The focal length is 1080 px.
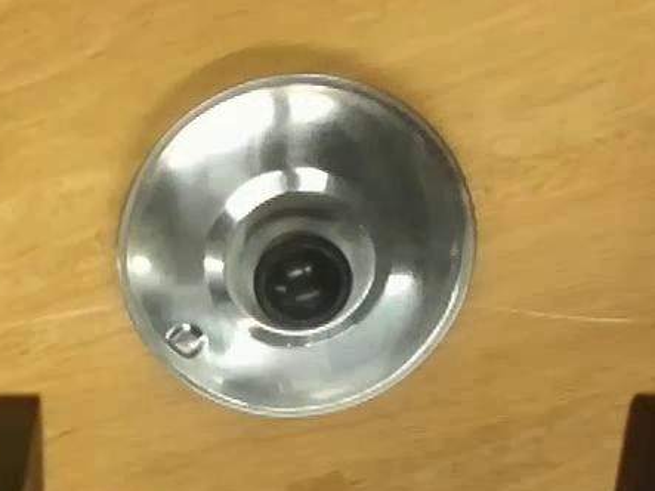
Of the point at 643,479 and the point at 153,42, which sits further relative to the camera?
the point at 153,42

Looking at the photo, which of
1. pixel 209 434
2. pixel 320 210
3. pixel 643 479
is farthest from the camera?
pixel 209 434

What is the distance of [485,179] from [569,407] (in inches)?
2.97

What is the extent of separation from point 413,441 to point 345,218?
82mm

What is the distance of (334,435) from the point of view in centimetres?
32.5

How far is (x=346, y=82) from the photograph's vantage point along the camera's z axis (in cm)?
28.5

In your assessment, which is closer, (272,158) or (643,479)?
(643,479)

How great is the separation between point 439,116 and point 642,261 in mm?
72

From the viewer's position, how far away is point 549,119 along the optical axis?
0.305 meters

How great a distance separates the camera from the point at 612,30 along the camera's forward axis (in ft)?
0.986

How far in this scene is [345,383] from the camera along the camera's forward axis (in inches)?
12.07

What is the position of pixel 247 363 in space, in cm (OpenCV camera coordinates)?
(-2.2, 3.3, 30.0)

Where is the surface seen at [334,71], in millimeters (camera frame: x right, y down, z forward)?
(1, -45, 293)

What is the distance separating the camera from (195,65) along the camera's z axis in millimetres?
287

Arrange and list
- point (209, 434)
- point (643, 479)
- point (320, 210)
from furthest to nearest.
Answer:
point (209, 434), point (320, 210), point (643, 479)

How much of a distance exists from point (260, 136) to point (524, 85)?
7.2cm

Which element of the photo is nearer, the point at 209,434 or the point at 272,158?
the point at 272,158

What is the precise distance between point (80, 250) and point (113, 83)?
0.047m

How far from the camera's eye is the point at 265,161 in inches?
11.16

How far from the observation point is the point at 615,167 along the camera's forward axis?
1.024 feet

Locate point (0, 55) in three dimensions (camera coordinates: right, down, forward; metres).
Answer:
(-0.086, -0.050, 0.279)

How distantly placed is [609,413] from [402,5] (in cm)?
13.5

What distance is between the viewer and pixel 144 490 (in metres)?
0.322
